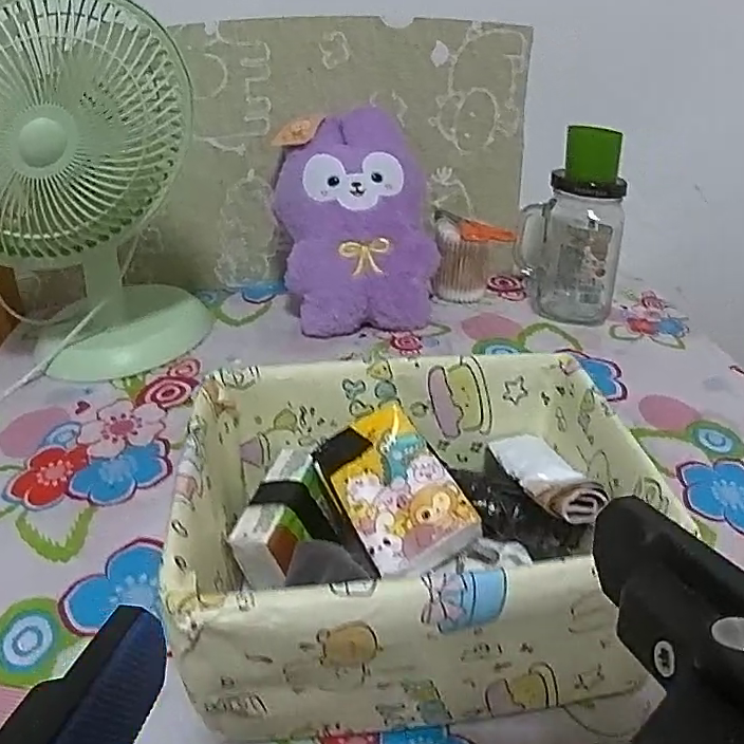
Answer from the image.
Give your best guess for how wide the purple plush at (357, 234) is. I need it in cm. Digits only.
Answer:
13
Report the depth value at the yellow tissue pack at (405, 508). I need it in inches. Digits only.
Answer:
11
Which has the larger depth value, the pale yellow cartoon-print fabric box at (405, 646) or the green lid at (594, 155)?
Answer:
green lid
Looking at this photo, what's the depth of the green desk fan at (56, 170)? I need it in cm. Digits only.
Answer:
37
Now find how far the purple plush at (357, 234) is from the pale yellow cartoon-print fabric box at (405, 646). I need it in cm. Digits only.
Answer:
41
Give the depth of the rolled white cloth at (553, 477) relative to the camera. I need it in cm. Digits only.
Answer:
30
